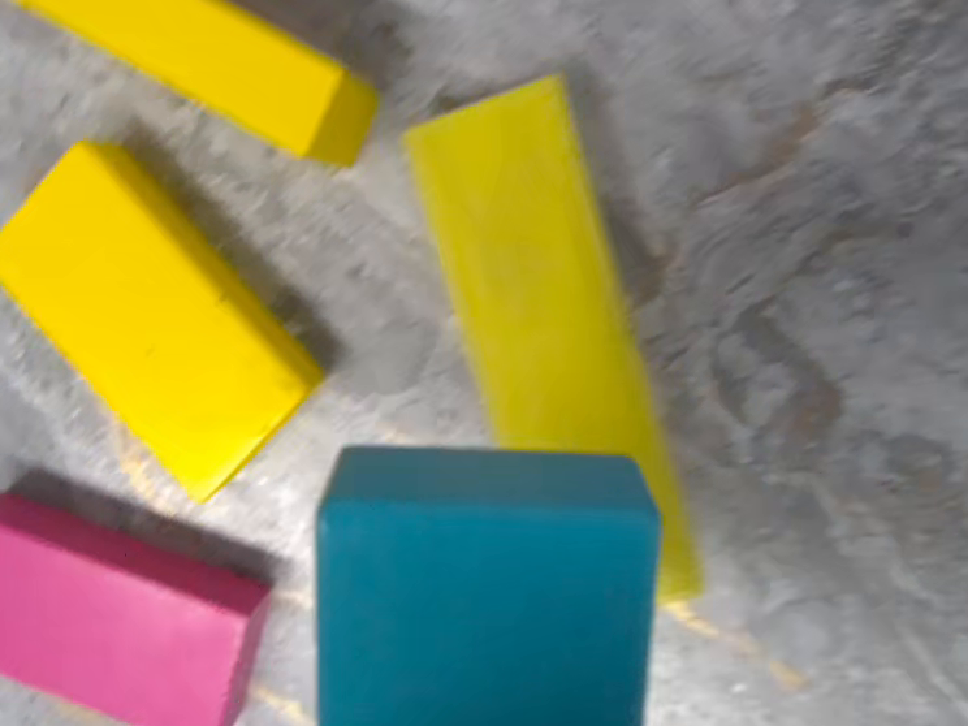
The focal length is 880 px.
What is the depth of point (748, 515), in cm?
16.9
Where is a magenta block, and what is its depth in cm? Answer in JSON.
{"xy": [108, 622], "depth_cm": 16.9}
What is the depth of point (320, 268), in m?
0.173
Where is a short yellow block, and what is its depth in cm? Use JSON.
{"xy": [99, 258], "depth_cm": 16.2}
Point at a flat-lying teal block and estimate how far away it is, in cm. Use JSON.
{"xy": [489, 557], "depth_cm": 7.7}
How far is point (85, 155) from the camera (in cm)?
16.0
